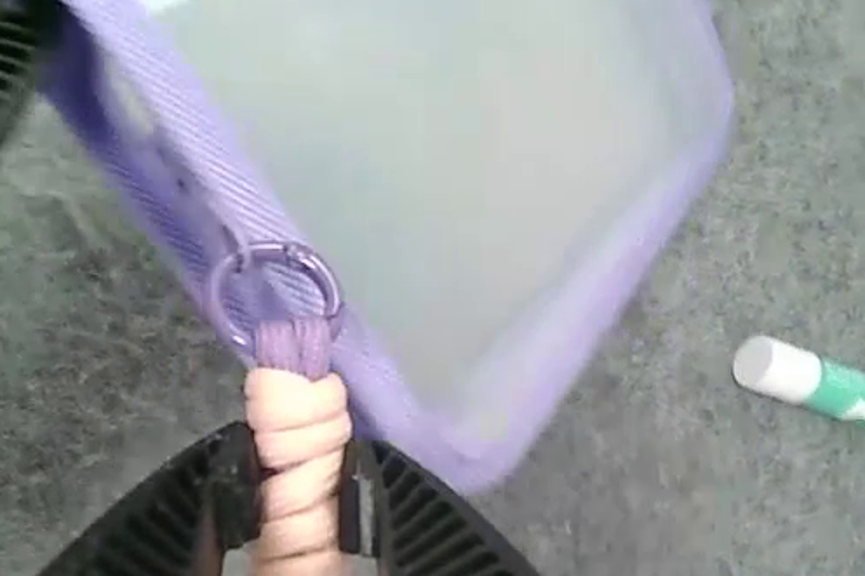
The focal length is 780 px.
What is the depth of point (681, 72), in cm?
26.9
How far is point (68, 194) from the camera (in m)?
0.239
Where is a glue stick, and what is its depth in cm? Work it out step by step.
Location: (820, 383)
Edges: (811, 409), (827, 361)
Apparent span = √((827 − 811)² + (409 − 361)²) = 51 px
True span ≈ 1.8 cm
Depth = focal length × true span ÷ apparent span = 780 × 1.8 ÷ 51 = 27.5 cm
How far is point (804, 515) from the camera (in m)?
0.295
